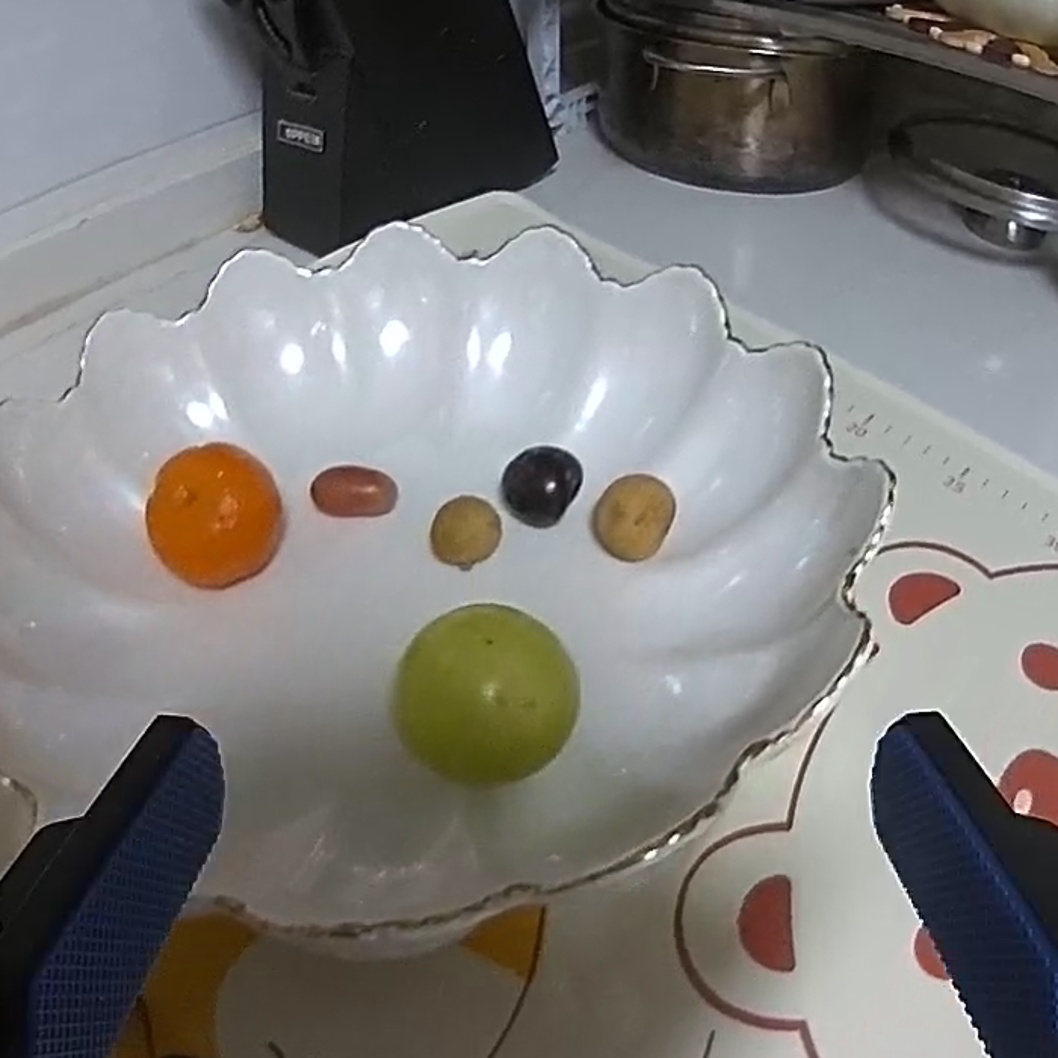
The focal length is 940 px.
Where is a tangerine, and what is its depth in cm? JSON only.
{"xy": [215, 516], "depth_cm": 28.7}
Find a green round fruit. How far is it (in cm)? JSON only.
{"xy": [485, 697], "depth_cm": 23.6}
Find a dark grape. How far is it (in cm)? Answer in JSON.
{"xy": [541, 484], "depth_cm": 31.6}
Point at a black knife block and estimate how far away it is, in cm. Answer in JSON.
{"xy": [396, 17], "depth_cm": 43.1}
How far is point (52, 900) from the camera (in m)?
0.075
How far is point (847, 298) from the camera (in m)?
0.472
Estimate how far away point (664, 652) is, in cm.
28.1
